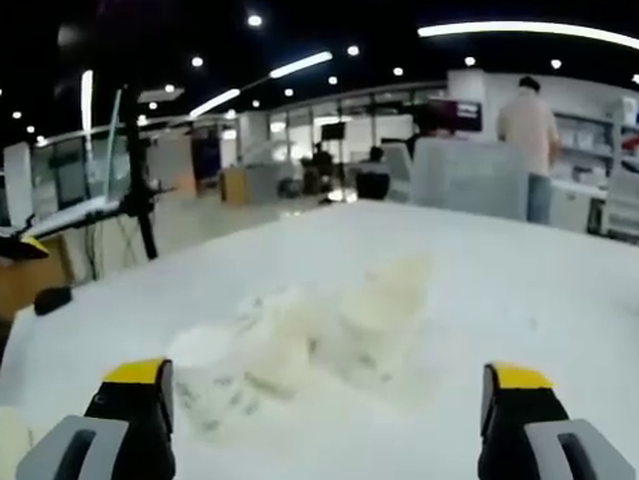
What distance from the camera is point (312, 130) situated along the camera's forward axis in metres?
5.895

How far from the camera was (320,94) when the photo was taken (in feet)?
18.251

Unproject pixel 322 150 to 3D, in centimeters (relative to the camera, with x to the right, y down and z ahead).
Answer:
(6.8, -190.3, 575.9)

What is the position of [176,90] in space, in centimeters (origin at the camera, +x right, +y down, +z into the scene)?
(-289.9, -302.6, 457.4)

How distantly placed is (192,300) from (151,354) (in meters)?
0.136

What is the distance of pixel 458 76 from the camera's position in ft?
12.902

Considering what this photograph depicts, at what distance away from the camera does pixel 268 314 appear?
0.255 m

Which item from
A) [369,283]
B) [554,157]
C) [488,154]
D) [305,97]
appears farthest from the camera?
[305,97]

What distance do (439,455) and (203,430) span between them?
0.189m

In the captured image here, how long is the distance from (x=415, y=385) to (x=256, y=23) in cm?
337.2

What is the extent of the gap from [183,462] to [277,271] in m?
0.372

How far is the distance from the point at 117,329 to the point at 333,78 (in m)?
6.150

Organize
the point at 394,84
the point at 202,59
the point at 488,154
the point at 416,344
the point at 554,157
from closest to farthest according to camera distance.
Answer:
1. the point at 416,344
2. the point at 488,154
3. the point at 554,157
4. the point at 202,59
5. the point at 394,84

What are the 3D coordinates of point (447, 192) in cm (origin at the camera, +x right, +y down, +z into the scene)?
(44.0, -16.3, 88.8)

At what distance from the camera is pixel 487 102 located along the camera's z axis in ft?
12.359

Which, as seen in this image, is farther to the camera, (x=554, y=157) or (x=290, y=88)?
(x=290, y=88)

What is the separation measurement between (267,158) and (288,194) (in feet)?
2.950

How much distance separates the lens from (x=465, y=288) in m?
0.386

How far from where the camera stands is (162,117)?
530.3cm

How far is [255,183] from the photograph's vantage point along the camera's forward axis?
210.30 inches

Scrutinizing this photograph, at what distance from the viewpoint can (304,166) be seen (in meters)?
5.868

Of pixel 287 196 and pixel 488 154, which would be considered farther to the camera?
pixel 287 196
